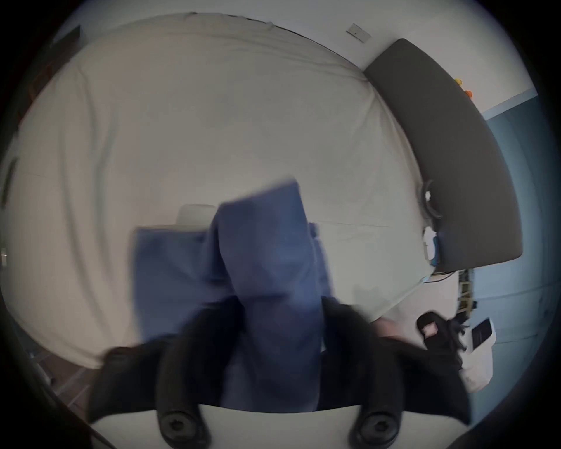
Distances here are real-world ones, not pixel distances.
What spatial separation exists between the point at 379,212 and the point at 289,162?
25.3cm

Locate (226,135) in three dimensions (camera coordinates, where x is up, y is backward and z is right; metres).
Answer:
(0.142, -0.230, -0.086)

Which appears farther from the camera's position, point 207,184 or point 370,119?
point 370,119

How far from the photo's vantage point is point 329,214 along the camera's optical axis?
0.924 feet

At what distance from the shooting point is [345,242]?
28.6 cm

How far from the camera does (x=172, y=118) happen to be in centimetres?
19.6

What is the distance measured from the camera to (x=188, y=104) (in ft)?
0.694

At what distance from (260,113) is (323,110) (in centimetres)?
19.7

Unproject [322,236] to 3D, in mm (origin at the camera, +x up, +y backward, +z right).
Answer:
(-19, -266, 69)

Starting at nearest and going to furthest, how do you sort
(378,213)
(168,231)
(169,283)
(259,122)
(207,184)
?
(169,283), (168,231), (207,184), (259,122), (378,213)

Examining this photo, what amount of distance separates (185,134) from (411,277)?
65.0 cm

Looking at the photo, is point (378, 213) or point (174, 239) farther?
point (378, 213)

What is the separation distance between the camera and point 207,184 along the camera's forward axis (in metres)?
0.204

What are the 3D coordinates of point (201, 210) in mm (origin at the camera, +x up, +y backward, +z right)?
(18, -194, -100)

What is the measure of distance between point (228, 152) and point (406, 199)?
551 mm

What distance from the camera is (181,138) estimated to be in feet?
0.650

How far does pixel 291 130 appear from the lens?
11.41 inches

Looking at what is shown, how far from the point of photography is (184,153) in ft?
0.646

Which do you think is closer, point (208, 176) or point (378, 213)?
point (208, 176)

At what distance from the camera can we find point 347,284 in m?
0.271

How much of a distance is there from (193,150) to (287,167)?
151 mm

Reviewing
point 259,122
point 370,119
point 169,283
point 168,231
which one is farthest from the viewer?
point 370,119

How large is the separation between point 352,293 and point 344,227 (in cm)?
12.4
